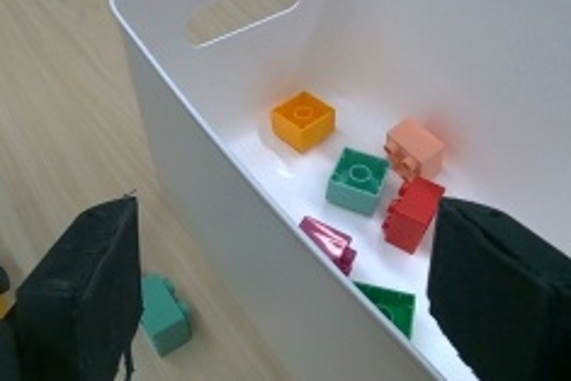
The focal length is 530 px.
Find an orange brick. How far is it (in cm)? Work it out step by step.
Position in the image: (304, 120)
Endpoints: (281, 140), (323, 99)
Size in the image = √((323 − 281)² + (140 − 99)²) = 59 px
True size ≈ 4.0 cm
Distance from the camera = focal length × true size ÷ size in the image = 530 × 4.0 ÷ 59 = 35.9 cm
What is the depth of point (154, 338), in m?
0.263
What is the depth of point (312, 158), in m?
0.361
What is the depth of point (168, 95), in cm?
20.4
